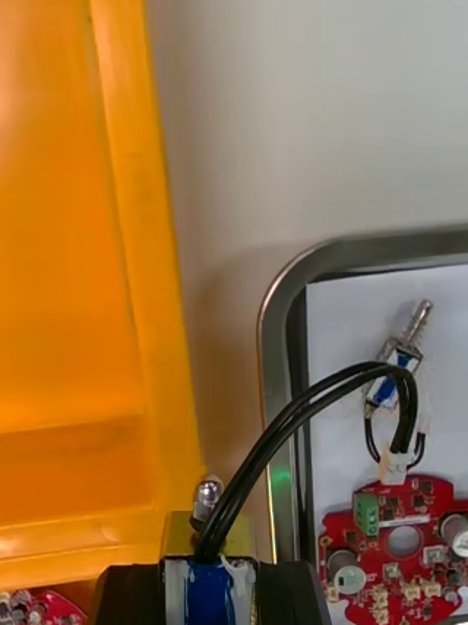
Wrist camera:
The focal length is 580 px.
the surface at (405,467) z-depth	0.299 m
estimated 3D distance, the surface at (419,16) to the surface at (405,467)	0.211 m
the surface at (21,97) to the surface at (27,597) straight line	0.237 m
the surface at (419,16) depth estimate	0.239 m
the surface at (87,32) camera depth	0.223 m
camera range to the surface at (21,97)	0.227 m
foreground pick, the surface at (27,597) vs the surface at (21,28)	the surface at (21,28)
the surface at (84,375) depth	0.265 m
